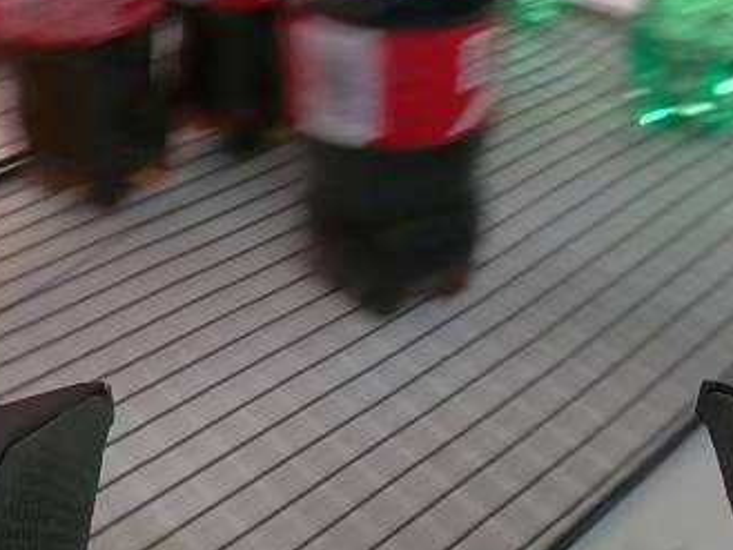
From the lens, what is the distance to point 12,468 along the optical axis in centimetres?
7.3

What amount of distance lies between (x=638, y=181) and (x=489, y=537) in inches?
7.20

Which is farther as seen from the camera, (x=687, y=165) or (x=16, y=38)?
(x=687, y=165)

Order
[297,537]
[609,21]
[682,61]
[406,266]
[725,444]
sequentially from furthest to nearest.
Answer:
[609,21] > [682,61] > [406,266] > [297,537] > [725,444]

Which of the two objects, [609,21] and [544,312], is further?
[609,21]

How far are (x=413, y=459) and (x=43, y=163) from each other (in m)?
0.17

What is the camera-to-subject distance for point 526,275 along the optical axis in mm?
303

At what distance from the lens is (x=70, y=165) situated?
0.30 meters

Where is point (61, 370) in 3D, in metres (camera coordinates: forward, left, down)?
(0.265, 0.094, 0.030)

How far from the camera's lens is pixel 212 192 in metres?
0.34

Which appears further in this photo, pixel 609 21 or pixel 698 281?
pixel 609 21

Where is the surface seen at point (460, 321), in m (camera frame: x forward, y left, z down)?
(0.284, -0.030, 0.015)

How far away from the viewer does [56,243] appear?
0.31 m

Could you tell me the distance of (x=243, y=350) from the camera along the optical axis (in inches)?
10.73

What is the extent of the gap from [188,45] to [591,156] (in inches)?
6.52

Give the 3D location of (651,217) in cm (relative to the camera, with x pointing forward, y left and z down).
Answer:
(33.2, -10.5, -2.1)

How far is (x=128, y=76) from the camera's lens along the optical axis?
0.967 feet

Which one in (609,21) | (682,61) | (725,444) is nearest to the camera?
(725,444)

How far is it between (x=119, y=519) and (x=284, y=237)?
12.7cm

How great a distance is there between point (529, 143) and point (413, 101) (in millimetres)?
149

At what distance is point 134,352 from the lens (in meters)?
0.27

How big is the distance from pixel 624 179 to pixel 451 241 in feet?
0.38

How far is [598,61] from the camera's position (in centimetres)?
43.4
